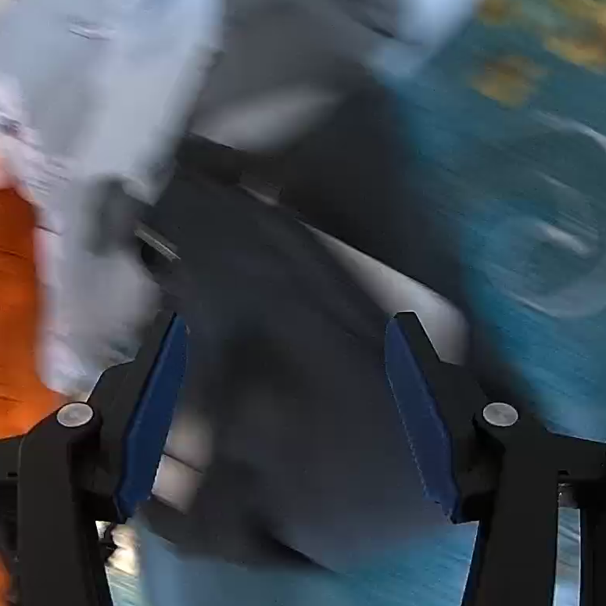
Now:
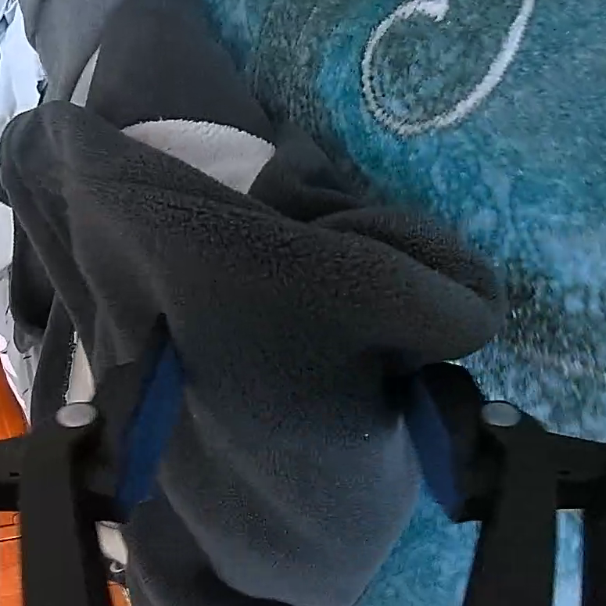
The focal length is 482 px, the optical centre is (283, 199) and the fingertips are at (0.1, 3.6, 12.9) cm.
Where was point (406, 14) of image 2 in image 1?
[560, 237]
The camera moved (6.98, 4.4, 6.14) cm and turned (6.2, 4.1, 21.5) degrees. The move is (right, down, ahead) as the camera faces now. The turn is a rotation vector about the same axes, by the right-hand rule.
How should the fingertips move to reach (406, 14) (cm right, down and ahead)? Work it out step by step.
Match in image 1: (560, 237)
Lens distortion: large, but it mostly cancels out here
Without the rotation = (560, 237) rotated by (-6.2, -4.1, -21.5) degrees = (522, 191)
Disparity in y = 191 − 14 = 177 px
Pixels from centre = 191 − 199 = -8 px
Depth = (focal length × move down − pixels from centre × move ahead) ÷ disparity = (482 × 4.4 − (-8) × 6.14) ÷ 177 = (2120.8 − (-49.12)) ÷ 177 = 2169.92 ÷ 177 = 12.3 cm
Right of the camera ≈ 3.4 cm
Down from the camera ≈ -5.1 cm
From the fingertips = (right, down, depth) − fingertips = (3.4, -5.1, 12.3) − (0.1, 3.6, 12.9) = (3.3, -8.7, -0.6) cm
If I closed now, would that point be between the fingertips? no
